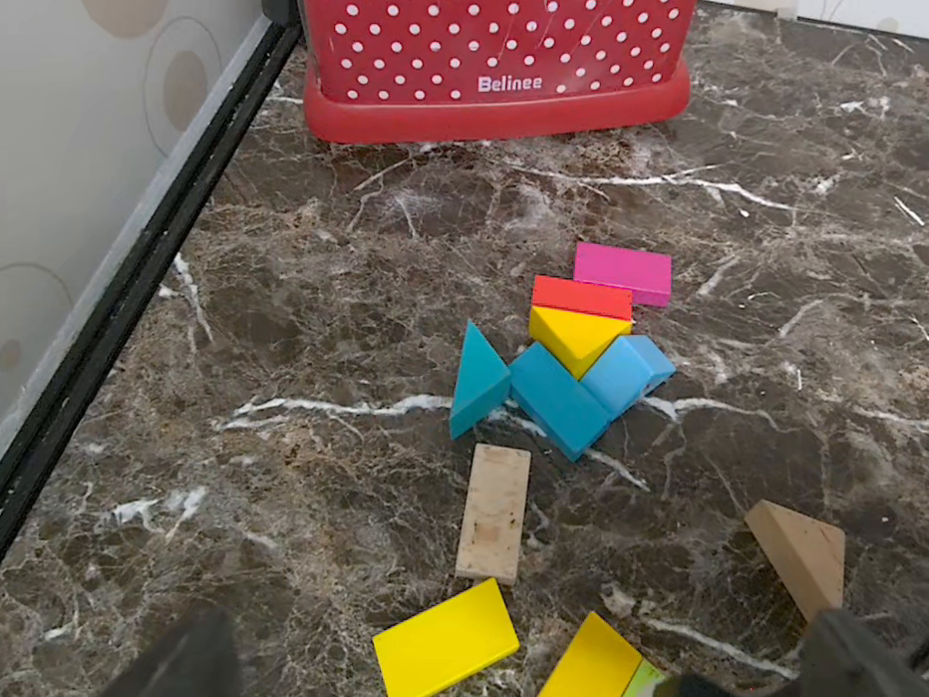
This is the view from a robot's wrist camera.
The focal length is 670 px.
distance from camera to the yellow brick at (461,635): 302 millimetres
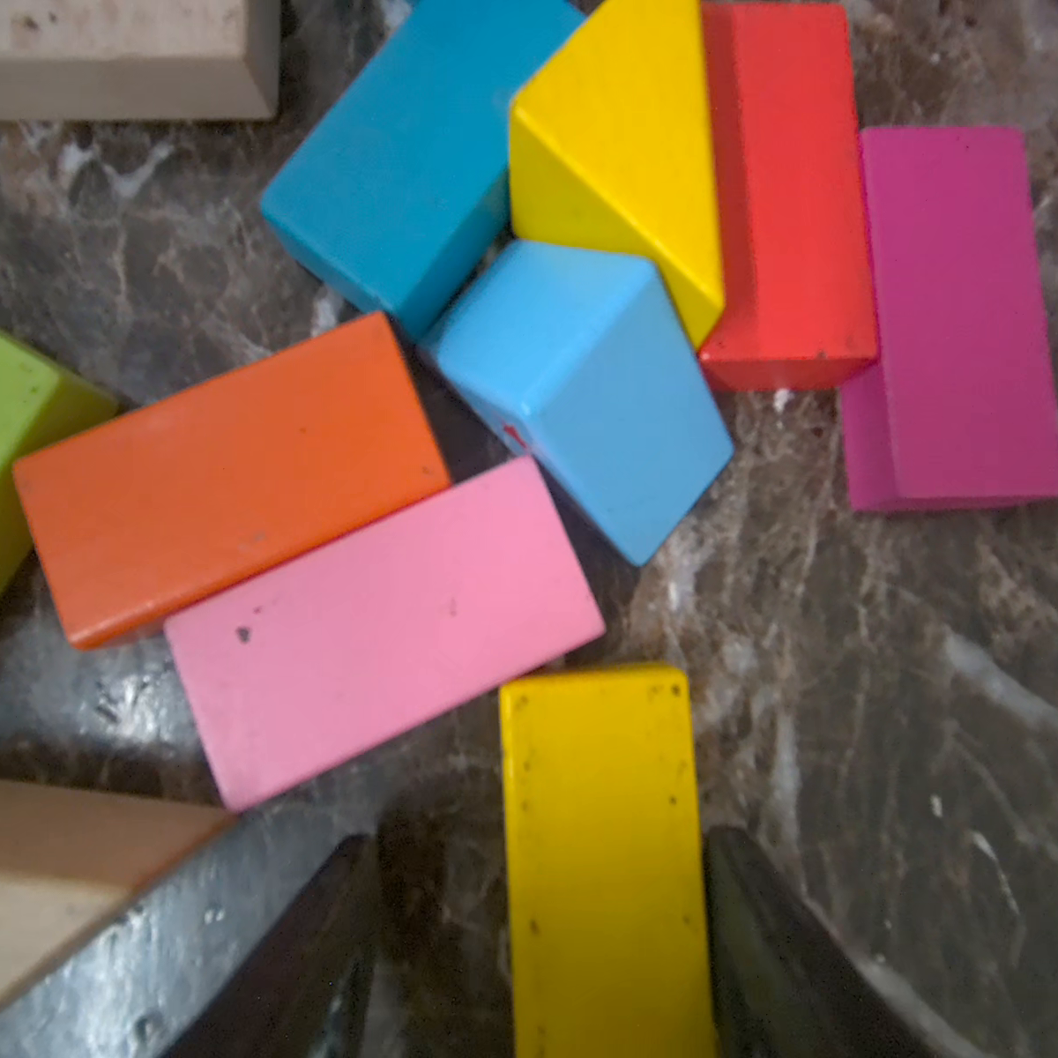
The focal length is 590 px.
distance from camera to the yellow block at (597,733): 88 millimetres
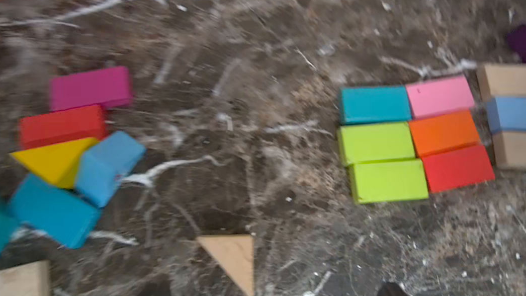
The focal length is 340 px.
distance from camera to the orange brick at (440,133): 296 millimetres
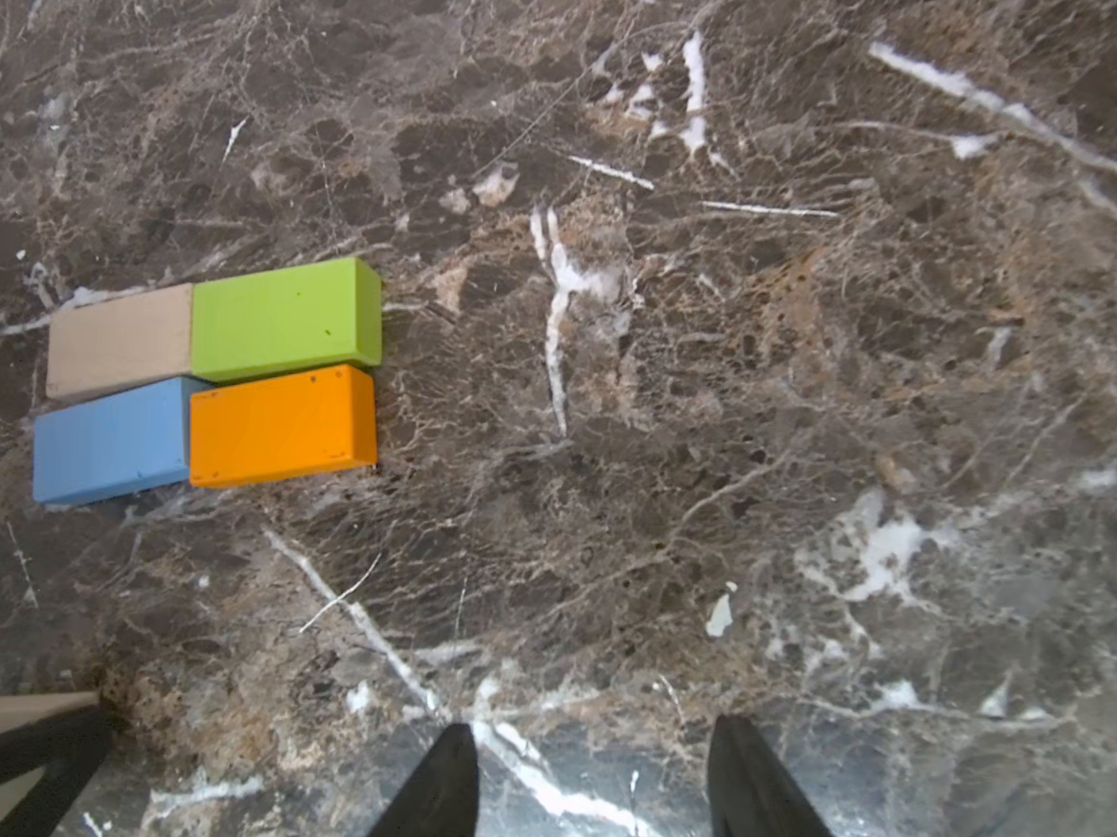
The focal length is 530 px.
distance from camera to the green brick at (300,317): 170 millimetres
